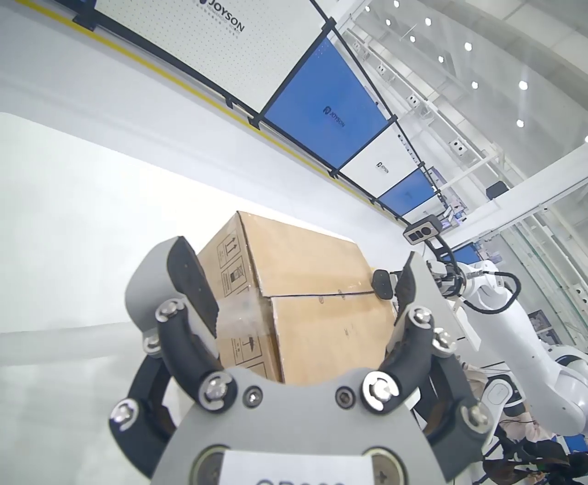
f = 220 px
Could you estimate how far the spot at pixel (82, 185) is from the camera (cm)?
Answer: The spot at pixel (82, 185) lies at roughly 31.2 centimetres from the camera.
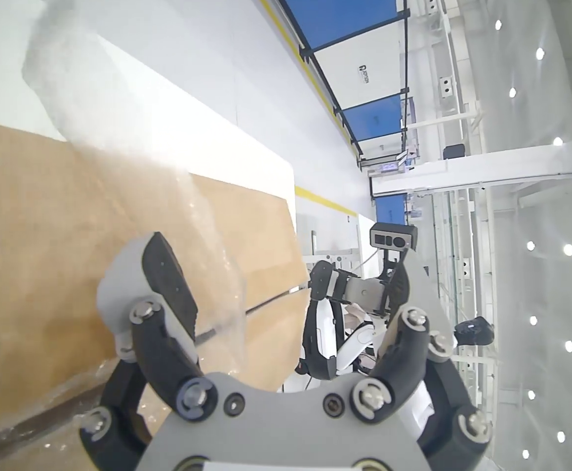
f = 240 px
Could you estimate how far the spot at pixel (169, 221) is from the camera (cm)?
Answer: The spot at pixel (169, 221) lies at roughly 16.0 centimetres from the camera.
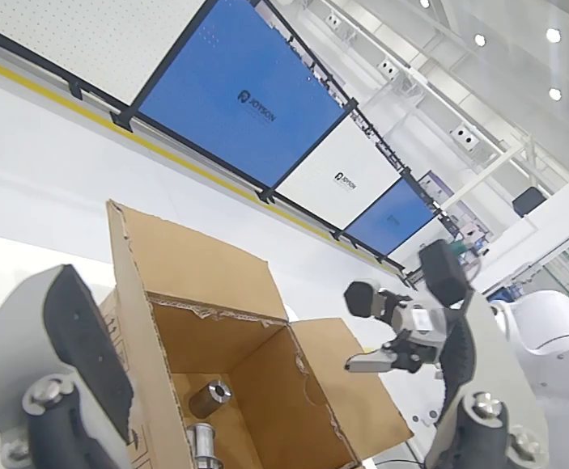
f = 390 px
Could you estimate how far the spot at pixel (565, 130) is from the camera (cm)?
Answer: The spot at pixel (565, 130) lies at roughly 606.6 centimetres from the camera.
